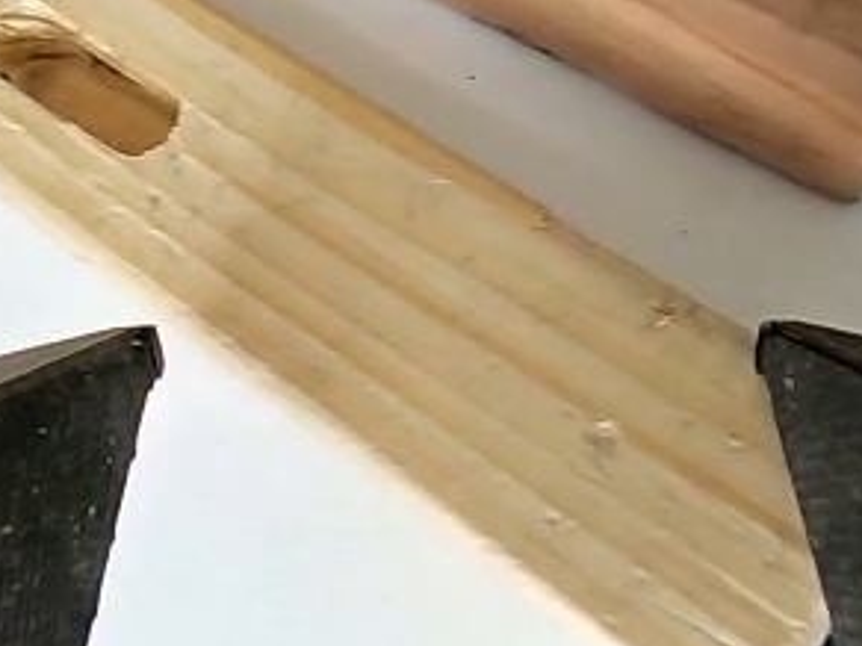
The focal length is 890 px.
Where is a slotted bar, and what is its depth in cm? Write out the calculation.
Position in the image: (343, 266)
Edges: (160, 290), (323, 77)
Size in the image = √((323 − 160)² + (290 − 77)²) = 268 px
Real size ≈ 3.4 cm
Depth = focal length × real size / size in the image = 890 × 3.4 / 268 = 11.3 cm
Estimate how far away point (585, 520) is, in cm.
9.5
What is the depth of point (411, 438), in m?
0.099
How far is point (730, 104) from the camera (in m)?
0.120
